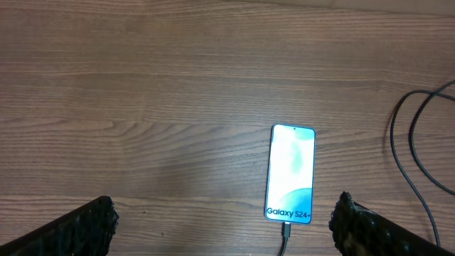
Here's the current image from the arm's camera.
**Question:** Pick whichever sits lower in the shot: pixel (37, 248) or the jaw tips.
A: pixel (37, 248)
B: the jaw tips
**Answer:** A

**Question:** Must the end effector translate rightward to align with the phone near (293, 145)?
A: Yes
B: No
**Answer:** A

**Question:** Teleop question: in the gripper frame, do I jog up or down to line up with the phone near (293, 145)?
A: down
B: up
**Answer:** A

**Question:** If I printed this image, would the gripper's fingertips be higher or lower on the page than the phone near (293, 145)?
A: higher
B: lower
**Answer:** B

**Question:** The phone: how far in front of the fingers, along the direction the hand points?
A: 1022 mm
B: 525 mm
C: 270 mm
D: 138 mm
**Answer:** C

